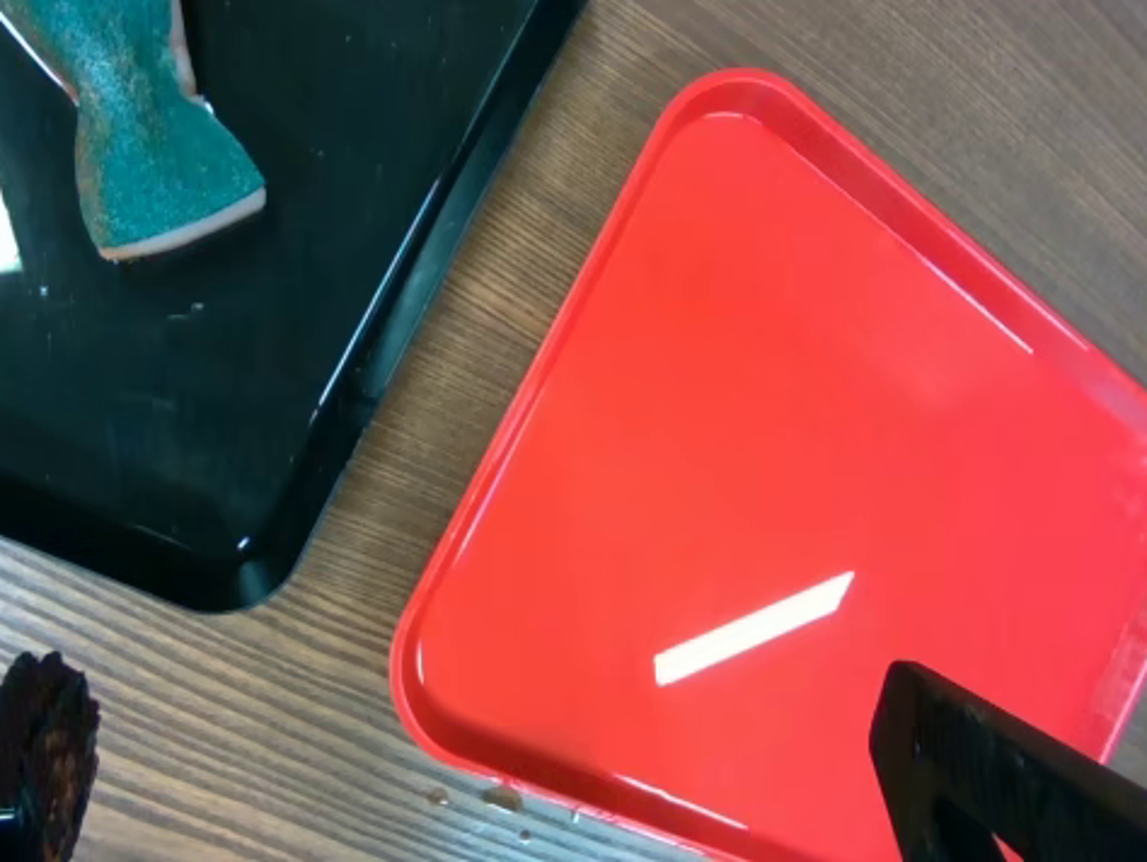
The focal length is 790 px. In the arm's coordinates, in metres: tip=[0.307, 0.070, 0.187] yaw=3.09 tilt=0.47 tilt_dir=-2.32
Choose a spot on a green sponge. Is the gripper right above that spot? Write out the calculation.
Green sponge: at (143, 136)
Going straight down, the gripper lands at: (311, 468)
Gap right in the image ≈ -0.050 m
Gap up in the image ≈ 0.103 m
Image right, in the arm's axes = (cos(yaw), sin(yaw)) = (cos(3.09), sin(3.09)) = (-0.999, 0.052)
Image up, in the arm's axes = (-sin(yaw), cos(yaw)) = (-0.052, -0.999)
Move = gap right × image right + gap up × image up = -0.050 × (-0.999, 0.052) + 0.103 × (-0.052, -0.999) = (0.045, -0.105) m
Target = tip + move = (0.307, 0.070) + (0.045, -0.105) = (0.352, -0.035) m
Length of the move = √(0.045² + (-0.105)²) = 0.114 m
Lined up (within 0.02 m)? 0.114 ≥ 0.02, so no
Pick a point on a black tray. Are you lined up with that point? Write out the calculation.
Black tray: at (71, 405)
Going straight down, the gripper lands at: (311, 468)
Gap right in the image ≈ -0.077 m
Gap up in the image ≈ 0.023 m
Image right, in the arm's axes = (cos(yaw), sin(yaw)) = (cos(3.09), sin(3.09)) = (-0.999, 0.052)
Image up, in the arm's axes = (-sin(yaw), cos(yaw)) = (-0.052, -0.999)
Move = gap right × image right + gap up × image up = -0.077 × (-0.999, 0.052) + 0.023 × (-0.052, -0.999) = (0.076, -0.027) m
Target = tip + move = (0.307, 0.070) + (0.076, -0.027) = (0.383, 0.043) m
Length of the move = √(0.076² + (-0.027)²) = 0.081 m
Lined up (within 0.02 m)? 0.081 ≥ 0.02, so no
